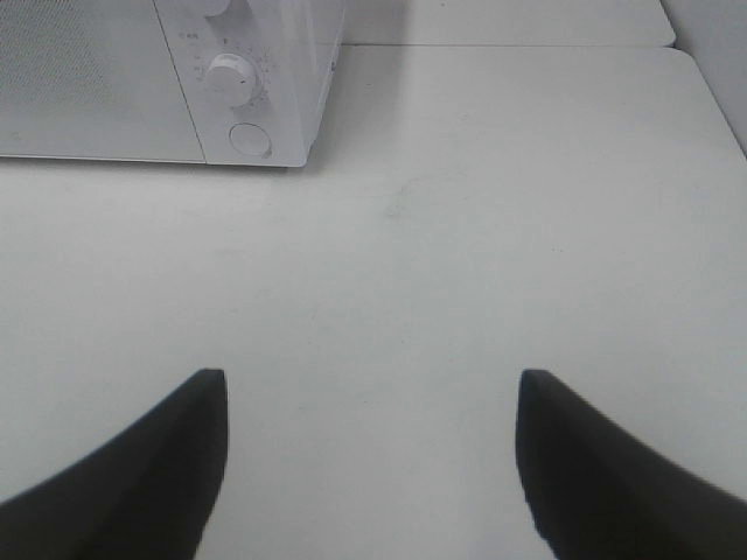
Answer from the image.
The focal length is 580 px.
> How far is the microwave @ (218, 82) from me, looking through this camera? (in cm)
44.9 centimeters
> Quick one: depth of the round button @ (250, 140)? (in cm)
50.8 centimeters
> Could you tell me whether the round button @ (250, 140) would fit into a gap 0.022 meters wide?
No
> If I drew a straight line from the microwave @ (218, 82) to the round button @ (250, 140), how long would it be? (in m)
0.069 meters
